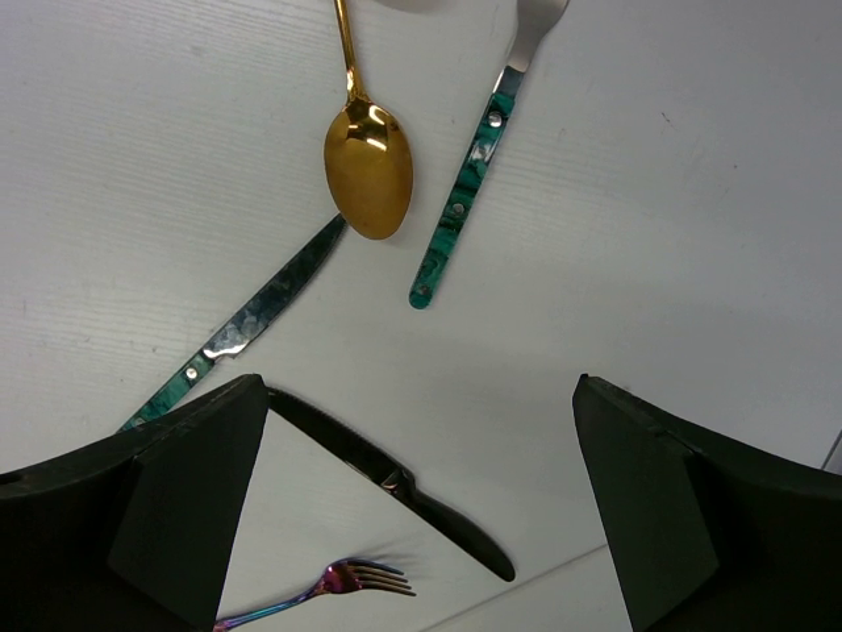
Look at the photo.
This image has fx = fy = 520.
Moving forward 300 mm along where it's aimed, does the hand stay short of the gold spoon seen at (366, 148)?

no

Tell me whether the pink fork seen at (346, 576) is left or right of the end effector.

left

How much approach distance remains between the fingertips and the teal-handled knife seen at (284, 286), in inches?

around 4.4 in

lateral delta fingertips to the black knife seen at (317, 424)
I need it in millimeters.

left by 59 mm

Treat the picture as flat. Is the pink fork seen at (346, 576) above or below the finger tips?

below

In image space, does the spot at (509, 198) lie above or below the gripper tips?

above

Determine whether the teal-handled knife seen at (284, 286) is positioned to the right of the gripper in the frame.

no

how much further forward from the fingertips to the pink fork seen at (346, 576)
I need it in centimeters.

around 1.0 cm

